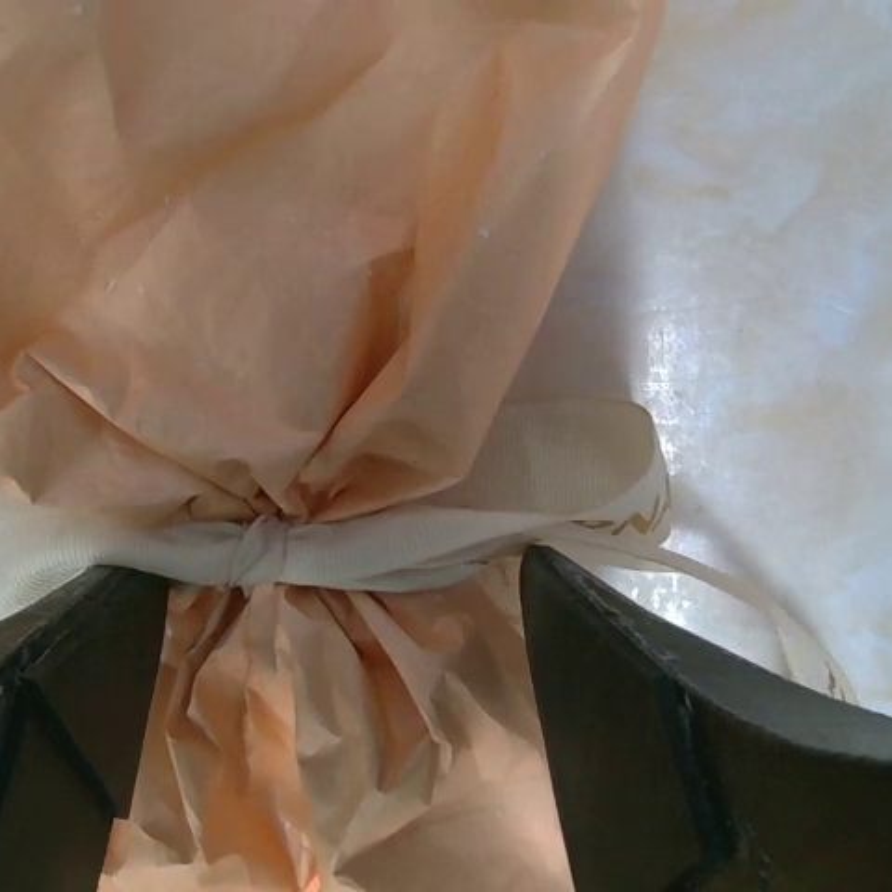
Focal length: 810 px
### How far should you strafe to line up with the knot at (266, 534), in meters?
left: 0.011 m

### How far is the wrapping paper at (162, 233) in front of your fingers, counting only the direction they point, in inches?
roughly 1.0 in

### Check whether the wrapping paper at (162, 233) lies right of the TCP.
no

